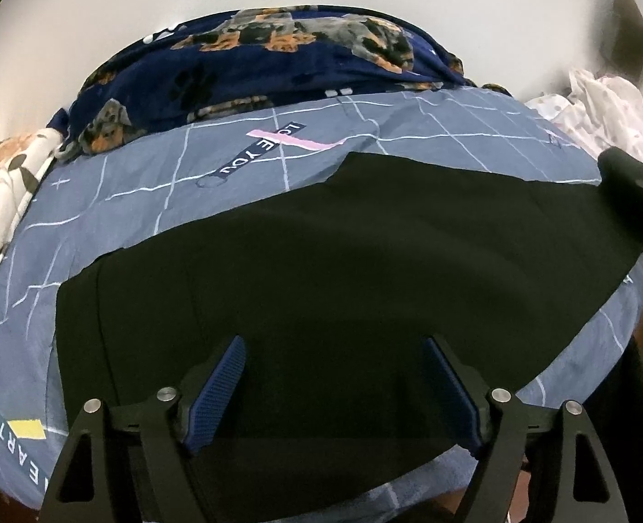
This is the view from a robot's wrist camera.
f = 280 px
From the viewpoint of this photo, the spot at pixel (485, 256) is 0.186m away.
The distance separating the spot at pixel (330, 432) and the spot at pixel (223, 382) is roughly 0.058m.
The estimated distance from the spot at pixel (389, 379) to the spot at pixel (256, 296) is 0.084m.
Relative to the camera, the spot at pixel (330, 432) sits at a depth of 0.113m.
